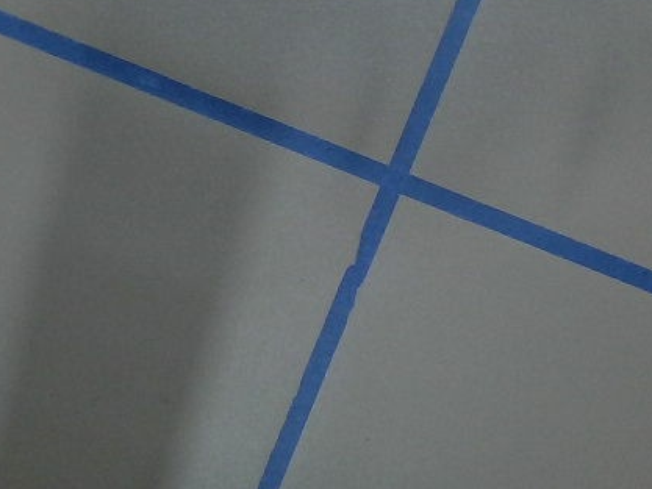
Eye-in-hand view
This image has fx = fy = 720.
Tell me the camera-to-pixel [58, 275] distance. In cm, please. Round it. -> Somewhere near 34 centimeters.
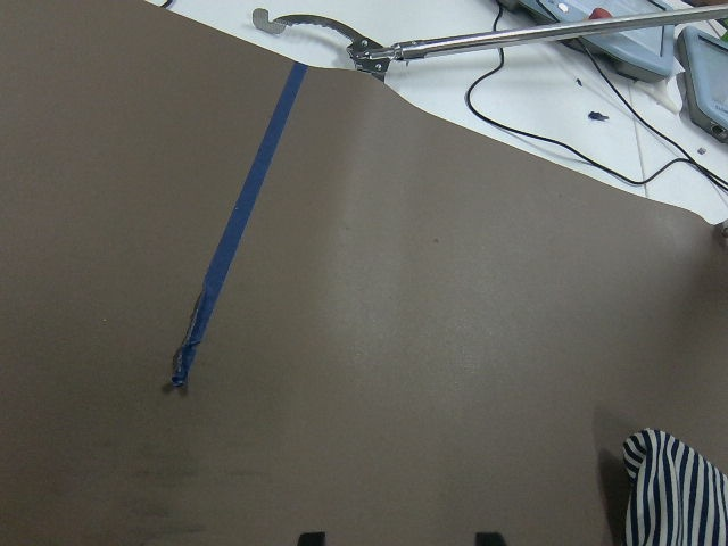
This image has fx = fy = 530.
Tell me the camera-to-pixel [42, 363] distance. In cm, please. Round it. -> Somewhere near 24 centimeters.
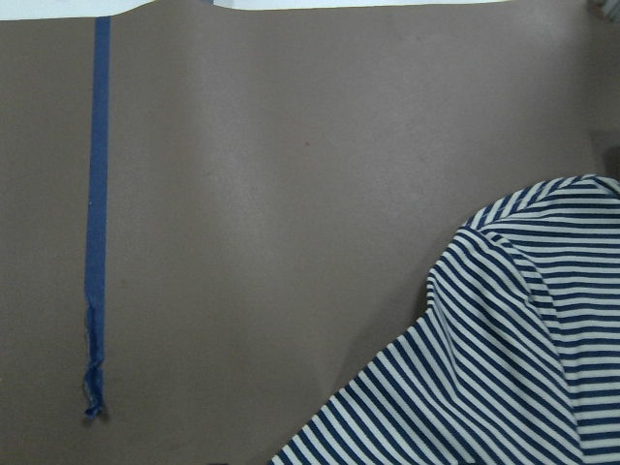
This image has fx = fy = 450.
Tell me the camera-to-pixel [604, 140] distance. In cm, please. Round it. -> Somewhere near 30 centimeters.
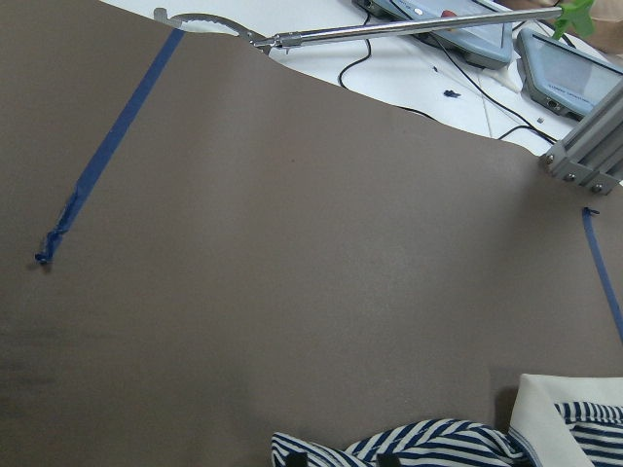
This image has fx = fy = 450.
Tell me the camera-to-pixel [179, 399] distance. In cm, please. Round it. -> Somewhere near 22 centimeters.
